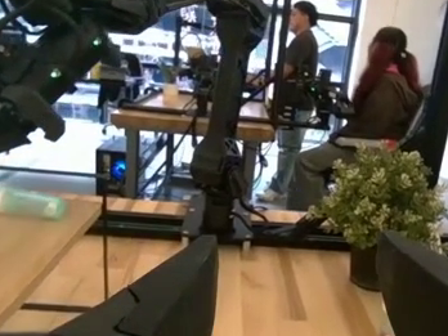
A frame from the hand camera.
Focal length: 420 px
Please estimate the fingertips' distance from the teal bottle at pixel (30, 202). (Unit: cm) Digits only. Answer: 41.3
